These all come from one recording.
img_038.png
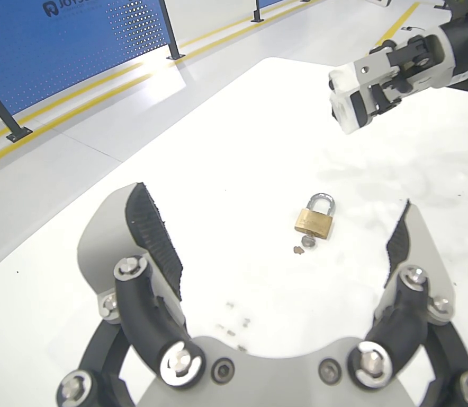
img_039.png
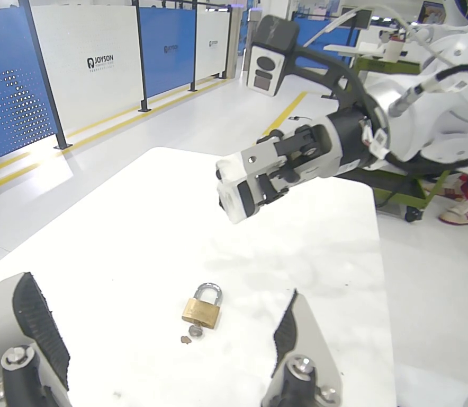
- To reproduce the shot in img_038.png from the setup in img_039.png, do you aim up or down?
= down
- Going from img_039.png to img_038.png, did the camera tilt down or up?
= down
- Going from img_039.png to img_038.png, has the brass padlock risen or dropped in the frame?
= risen
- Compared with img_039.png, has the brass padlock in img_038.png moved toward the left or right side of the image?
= right
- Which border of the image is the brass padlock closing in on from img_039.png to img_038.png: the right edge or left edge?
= right edge
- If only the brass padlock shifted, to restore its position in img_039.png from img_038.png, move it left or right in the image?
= left
